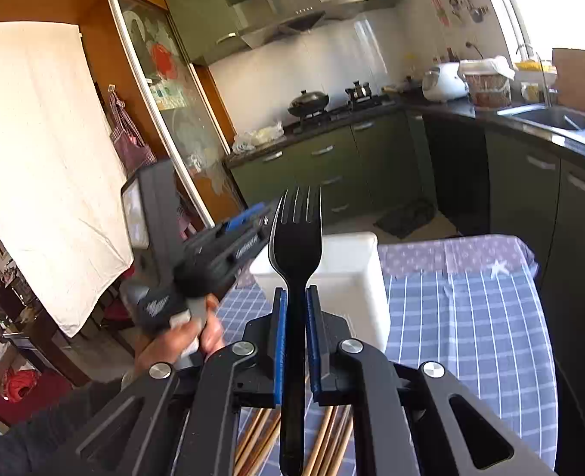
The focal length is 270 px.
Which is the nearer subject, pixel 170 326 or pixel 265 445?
pixel 170 326

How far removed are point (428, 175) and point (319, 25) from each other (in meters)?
1.496

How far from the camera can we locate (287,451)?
70 millimetres

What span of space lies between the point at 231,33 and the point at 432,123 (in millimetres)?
1449

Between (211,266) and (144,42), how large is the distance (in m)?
1.651

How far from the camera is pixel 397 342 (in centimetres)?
31.9

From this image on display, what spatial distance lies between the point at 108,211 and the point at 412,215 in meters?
1.881

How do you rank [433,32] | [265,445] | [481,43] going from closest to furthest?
[265,445] < [481,43] < [433,32]

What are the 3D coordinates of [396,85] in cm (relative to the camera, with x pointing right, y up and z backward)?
(78.1, 113.5, -163.4)

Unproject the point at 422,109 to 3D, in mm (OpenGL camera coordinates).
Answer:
(723, 706, -1220)

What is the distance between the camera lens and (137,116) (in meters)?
1.089

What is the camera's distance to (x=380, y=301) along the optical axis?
278 millimetres

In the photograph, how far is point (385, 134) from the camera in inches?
63.58

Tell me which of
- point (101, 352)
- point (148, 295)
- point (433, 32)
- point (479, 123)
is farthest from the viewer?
point (101, 352)

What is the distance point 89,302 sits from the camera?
806 millimetres

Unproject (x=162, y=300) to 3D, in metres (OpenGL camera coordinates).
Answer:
(-0.094, -0.046, -0.172)

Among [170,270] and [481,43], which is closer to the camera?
[170,270]

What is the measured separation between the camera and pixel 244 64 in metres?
1.856

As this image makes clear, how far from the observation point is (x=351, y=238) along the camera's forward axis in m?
0.292

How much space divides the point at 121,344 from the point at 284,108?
2161 millimetres

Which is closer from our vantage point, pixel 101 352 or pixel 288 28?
pixel 288 28

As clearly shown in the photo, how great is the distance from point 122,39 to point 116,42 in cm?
6.6

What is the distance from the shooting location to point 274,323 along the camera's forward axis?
95 millimetres
